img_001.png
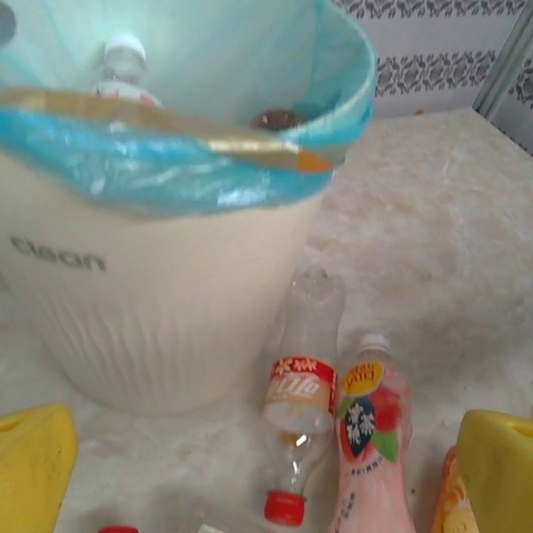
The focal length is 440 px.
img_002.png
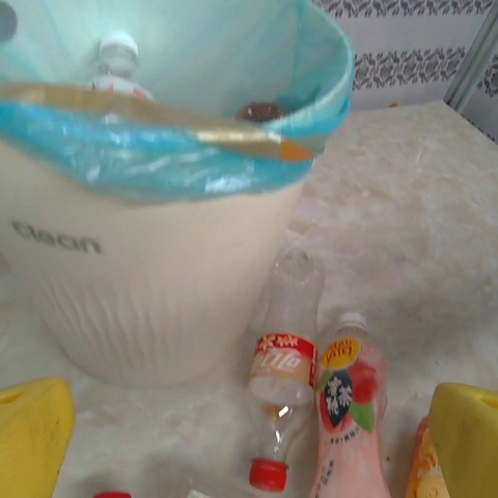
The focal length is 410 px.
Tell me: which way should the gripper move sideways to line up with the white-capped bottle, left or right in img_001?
Left.
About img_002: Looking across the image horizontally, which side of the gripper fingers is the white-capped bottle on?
Left.
